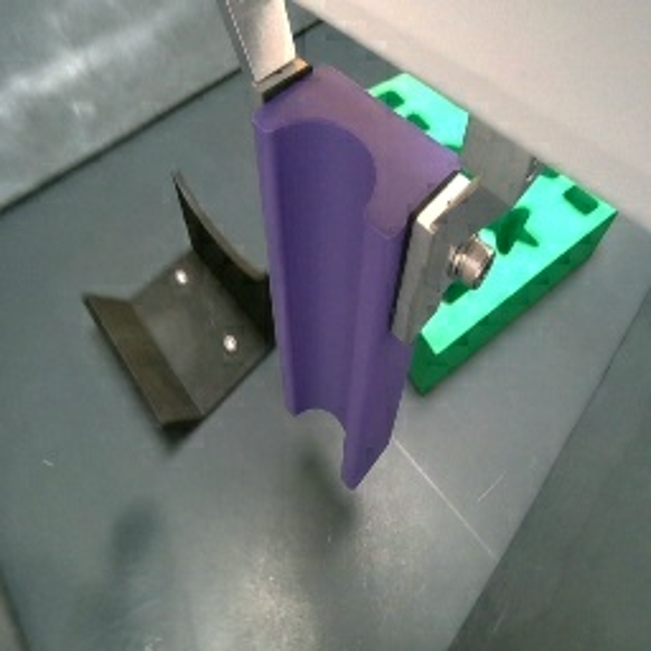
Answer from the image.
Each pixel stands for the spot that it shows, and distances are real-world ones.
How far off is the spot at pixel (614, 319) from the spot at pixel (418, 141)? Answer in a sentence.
The straight-line distance between the spot at pixel (418, 141) and the spot at pixel (614, 319) is 33.7 centimeters.
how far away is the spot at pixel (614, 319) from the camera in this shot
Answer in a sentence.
The spot at pixel (614, 319) lies at roughly 36.3 centimeters from the camera.
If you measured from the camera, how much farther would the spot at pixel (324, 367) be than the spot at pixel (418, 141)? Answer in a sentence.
Along the optical axis, the spot at pixel (324, 367) lies beyond the spot at pixel (418, 141) by 10.8 centimeters.
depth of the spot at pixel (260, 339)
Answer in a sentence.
In camera coordinates, the spot at pixel (260, 339) has a depth of 34.3 centimeters.
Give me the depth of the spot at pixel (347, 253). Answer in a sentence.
The depth of the spot at pixel (347, 253) is 17.6 centimeters.
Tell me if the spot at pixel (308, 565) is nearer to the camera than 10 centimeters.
no
